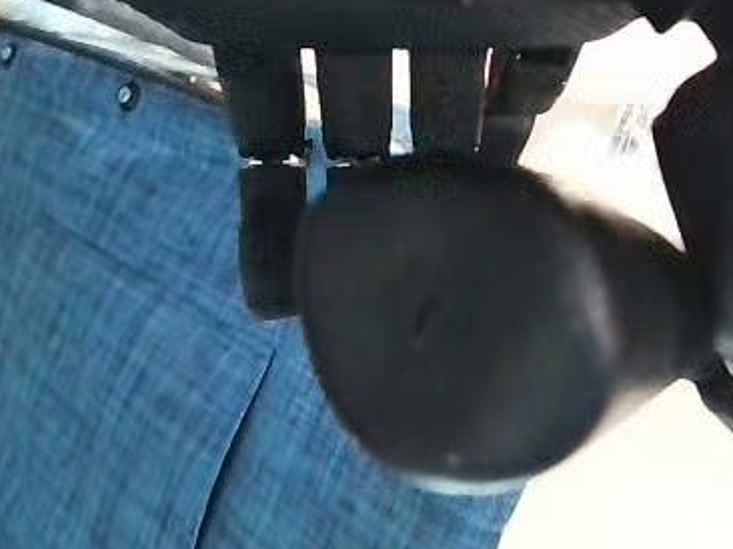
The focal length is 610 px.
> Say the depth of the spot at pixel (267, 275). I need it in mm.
132 millimeters
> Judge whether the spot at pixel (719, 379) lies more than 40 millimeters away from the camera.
yes
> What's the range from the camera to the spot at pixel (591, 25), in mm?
75 millimeters
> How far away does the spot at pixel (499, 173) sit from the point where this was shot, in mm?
69 millimeters
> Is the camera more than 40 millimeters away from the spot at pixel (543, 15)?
yes
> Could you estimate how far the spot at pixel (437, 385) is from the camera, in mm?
67 millimeters
